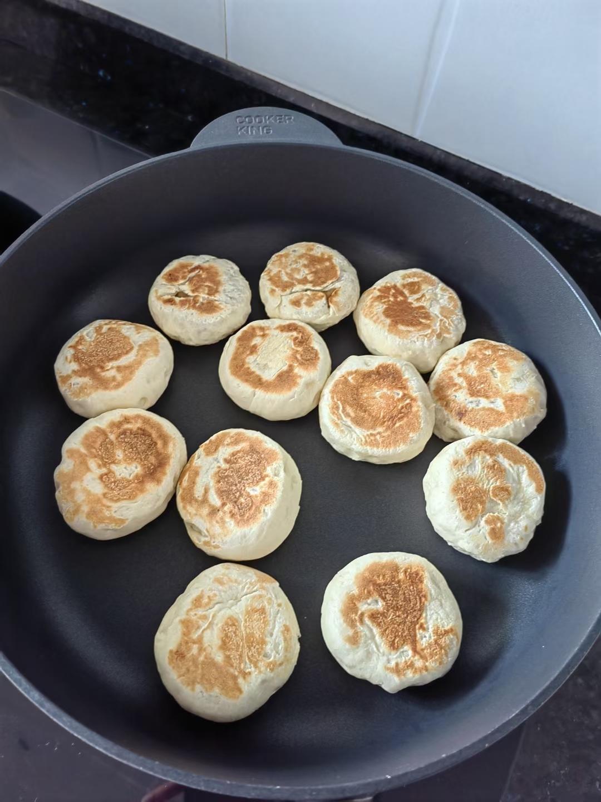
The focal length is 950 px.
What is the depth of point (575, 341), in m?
0.563
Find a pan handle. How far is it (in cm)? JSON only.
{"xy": [264, 128], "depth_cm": 59.0}
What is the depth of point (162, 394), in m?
0.588
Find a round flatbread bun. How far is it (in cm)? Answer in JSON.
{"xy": [227, 642], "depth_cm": 49.9}
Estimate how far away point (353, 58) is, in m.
0.591
